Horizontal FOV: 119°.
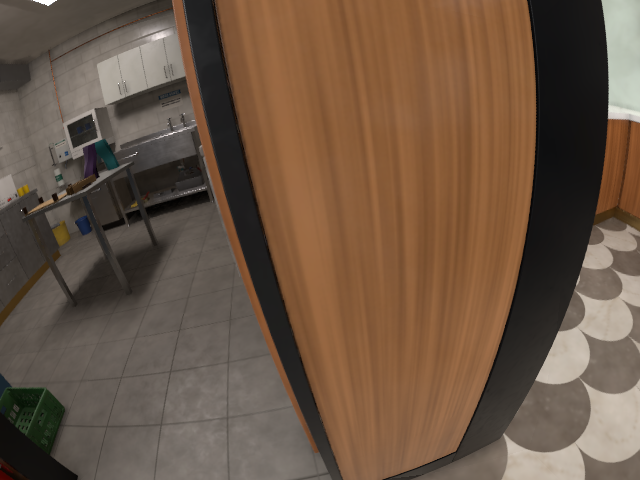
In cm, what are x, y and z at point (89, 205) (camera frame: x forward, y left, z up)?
(157.2, 146.3, 21.9)

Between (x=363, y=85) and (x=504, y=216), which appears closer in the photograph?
(x=363, y=85)

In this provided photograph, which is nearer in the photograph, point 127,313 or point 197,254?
point 127,313

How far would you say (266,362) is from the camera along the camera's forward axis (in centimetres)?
125.2

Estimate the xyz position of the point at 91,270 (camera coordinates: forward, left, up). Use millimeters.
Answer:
(2360, 2166, -289)

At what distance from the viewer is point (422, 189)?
0.294 meters

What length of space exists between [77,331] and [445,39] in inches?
92.33

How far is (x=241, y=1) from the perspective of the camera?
189 mm

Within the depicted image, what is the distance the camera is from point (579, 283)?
124.9cm

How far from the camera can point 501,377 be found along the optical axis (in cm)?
51.3

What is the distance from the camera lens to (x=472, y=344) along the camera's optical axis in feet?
1.419

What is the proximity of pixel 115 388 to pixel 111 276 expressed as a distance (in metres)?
1.354

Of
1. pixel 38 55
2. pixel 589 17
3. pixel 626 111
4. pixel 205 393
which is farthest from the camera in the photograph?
pixel 38 55

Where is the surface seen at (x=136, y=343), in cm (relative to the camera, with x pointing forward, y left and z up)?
(143.7, 101.8, -57.4)

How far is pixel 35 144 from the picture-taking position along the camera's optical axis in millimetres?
2957

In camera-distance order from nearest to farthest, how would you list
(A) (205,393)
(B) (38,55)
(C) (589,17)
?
(C) (589,17) < (A) (205,393) < (B) (38,55)

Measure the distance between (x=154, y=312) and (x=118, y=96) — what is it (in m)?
2.761

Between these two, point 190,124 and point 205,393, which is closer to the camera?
point 205,393

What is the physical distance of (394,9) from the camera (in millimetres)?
211

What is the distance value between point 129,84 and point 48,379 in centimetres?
313.5

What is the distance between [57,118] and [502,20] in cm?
488.0

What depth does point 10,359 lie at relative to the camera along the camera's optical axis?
1.304 metres

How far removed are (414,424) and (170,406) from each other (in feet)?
3.411
